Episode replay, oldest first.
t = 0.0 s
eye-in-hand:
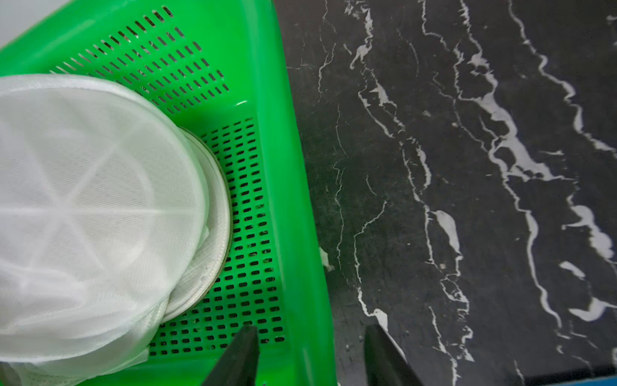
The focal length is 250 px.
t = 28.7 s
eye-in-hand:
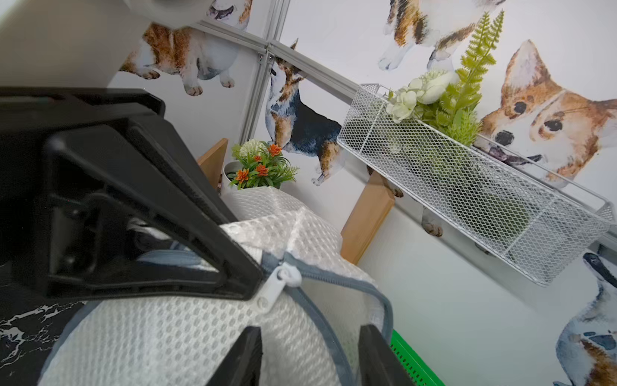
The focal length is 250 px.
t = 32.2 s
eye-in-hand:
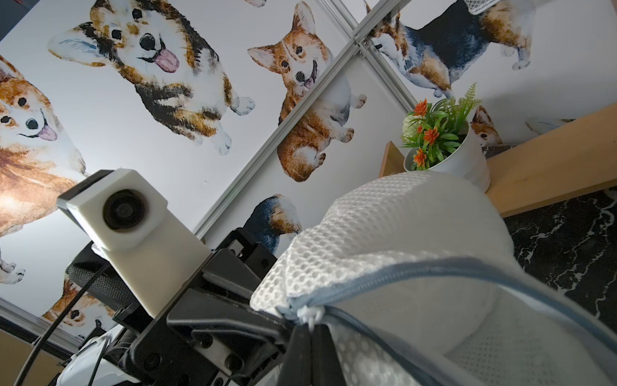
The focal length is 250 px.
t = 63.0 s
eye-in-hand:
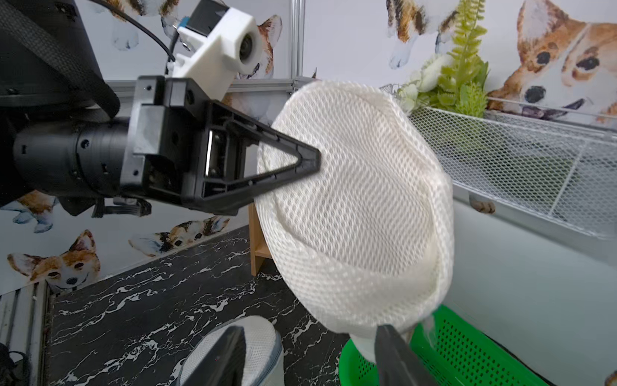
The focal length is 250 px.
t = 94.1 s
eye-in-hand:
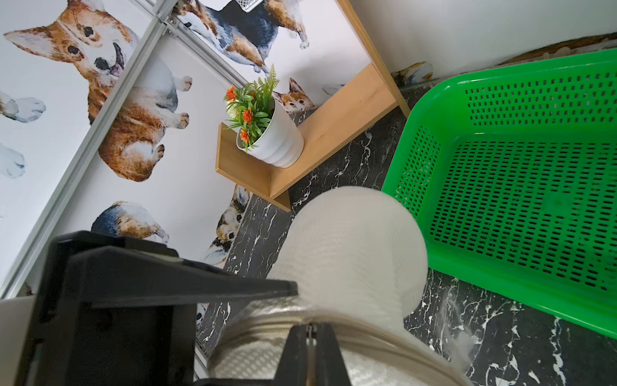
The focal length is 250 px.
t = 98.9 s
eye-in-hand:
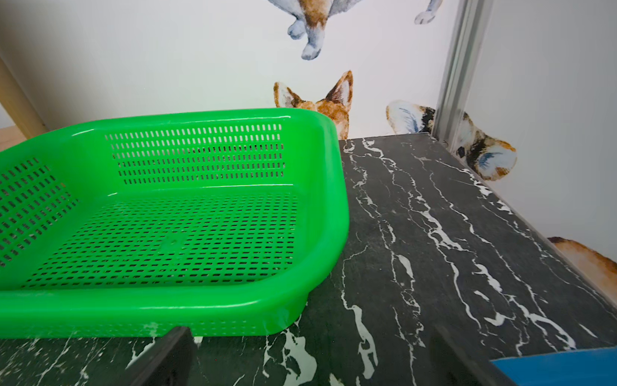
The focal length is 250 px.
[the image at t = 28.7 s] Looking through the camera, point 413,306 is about 58.9 cm away.
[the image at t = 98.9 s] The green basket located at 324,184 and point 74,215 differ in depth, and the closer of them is the green basket located at 324,184.
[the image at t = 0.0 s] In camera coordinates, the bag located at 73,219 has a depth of 15.6 cm.
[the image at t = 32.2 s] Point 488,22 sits 45.8 cm from the camera.
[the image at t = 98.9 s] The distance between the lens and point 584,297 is 21.1 cm.
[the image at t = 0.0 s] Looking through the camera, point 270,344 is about 18.2 cm away.
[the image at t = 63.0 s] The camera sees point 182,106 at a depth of 15.5 cm.
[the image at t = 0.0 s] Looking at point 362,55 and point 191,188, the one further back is point 362,55.
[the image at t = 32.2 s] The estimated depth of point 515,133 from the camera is 58.9 cm.
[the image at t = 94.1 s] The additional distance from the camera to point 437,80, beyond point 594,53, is 26.2 cm.
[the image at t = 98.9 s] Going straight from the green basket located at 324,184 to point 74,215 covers 34.7 cm.
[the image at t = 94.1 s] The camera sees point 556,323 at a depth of 28.1 cm.
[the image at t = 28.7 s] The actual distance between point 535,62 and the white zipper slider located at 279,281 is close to 54.0 cm.
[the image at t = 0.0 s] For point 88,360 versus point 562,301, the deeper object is point 88,360.
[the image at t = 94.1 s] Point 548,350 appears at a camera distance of 27.8 cm.
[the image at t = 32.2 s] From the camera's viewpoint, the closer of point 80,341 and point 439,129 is point 439,129.
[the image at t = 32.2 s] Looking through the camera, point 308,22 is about 67.6 cm away.
